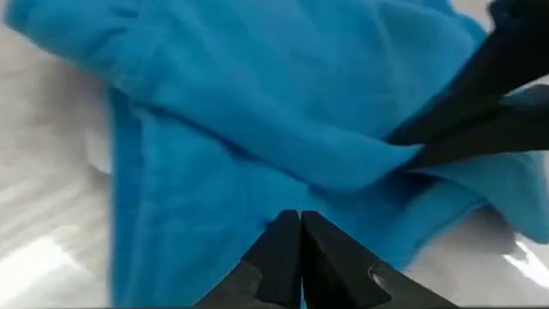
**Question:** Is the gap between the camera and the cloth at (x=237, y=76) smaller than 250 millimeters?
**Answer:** yes

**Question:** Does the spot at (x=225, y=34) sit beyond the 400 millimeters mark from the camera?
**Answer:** no

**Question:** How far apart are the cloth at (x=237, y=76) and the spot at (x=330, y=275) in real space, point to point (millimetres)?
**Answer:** 119

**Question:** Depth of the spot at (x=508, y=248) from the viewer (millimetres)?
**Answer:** 245

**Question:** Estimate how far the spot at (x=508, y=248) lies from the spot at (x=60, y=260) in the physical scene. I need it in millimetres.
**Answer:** 250

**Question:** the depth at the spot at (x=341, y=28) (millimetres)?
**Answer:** 222

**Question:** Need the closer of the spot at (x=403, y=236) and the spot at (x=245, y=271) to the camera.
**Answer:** spot at (x=245, y=271)

